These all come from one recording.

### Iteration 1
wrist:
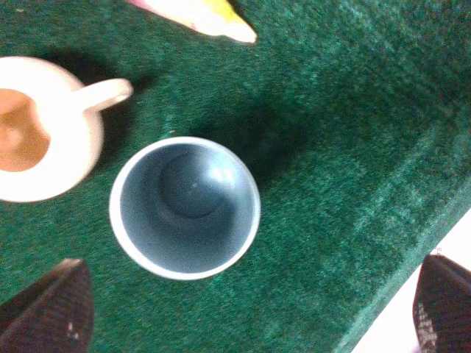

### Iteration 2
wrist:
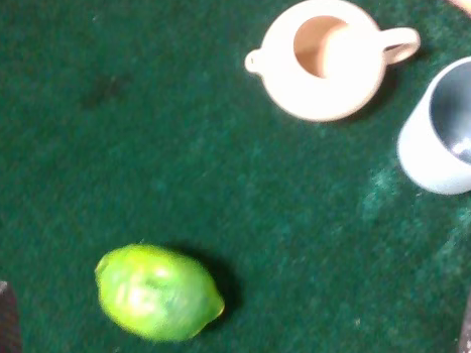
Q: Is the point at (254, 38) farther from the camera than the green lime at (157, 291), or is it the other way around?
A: The point at (254, 38).
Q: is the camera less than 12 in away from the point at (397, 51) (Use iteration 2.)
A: No.
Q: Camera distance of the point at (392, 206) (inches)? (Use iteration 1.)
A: 13.1 in.
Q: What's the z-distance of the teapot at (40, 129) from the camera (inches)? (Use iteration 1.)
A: 11.9 in.
